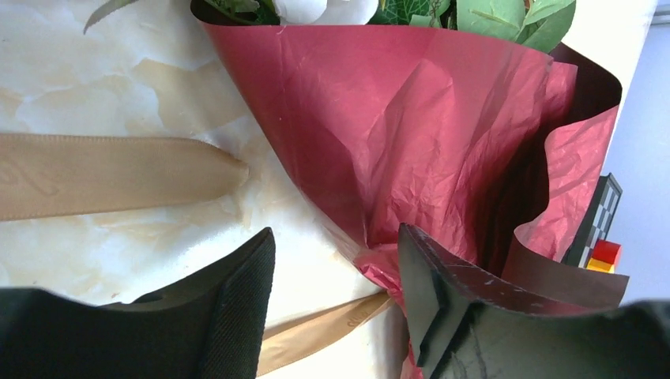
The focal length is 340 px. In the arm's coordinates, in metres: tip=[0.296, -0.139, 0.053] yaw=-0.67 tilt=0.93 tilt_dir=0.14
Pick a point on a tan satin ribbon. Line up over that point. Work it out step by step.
Tan satin ribbon: pixel (68, 174)
Where the gripper would land: (340, 233)
Gap right in the image ≈ -0.087 m
Gap up in the image ≈ 0.033 m
Image right, in the arm's axes = (cos(yaw), sin(yaw)) = (cos(-0.67), sin(-0.67)) = (0.784, -0.621)
Image up, in the arm's axes = (-sin(yaw), cos(yaw)) = (0.621, 0.784)
Move = gap right × image right + gap up × image up = -0.087 × (0.784, -0.621) + 0.033 × (0.621, 0.784) = (-0.048, 0.080) m
New position = tip + move = (0.296, -0.139) + (-0.048, 0.080) = (0.248, -0.059) m
Distance to move = √((-0.048)² + 0.080²) = 0.093 m
Lined up to begin with (within 0.02 m)? 0.093 ≥ 0.02, so no
